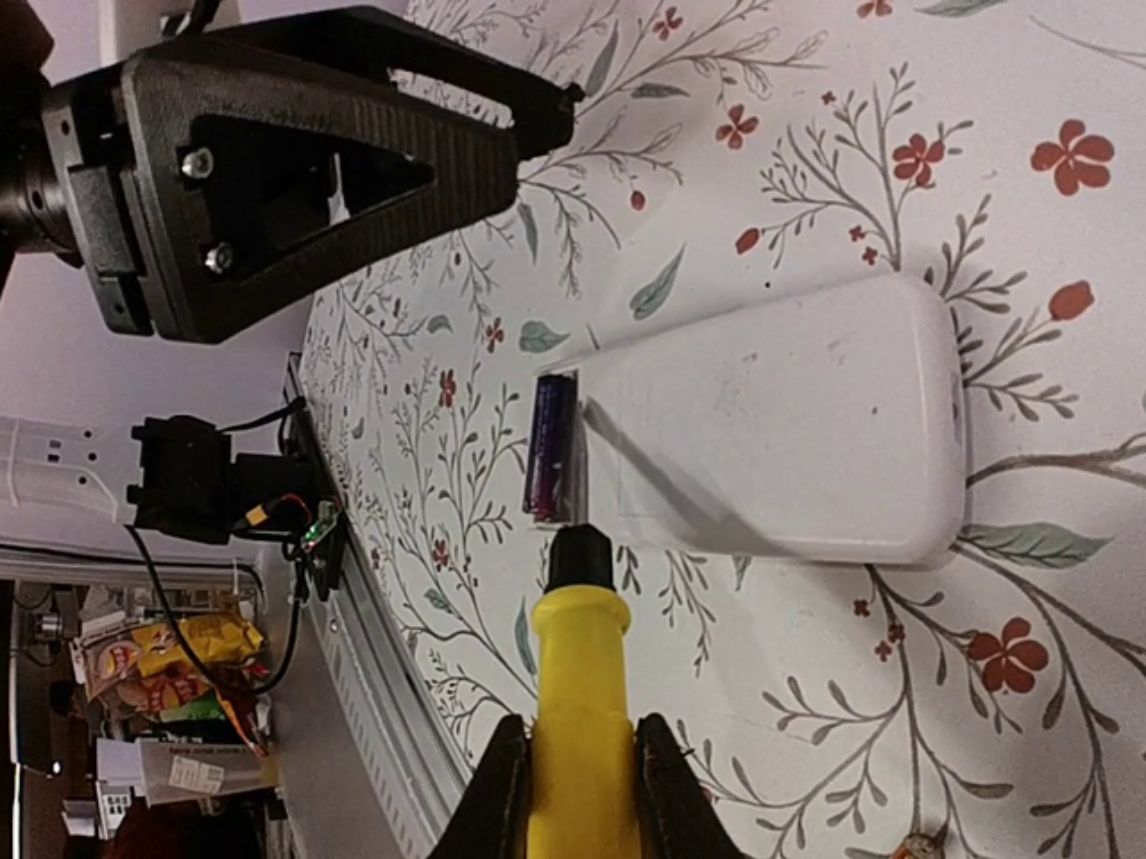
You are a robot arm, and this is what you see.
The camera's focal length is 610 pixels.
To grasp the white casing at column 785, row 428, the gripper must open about 5 cm.
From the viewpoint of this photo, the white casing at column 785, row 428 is 12 cm away.
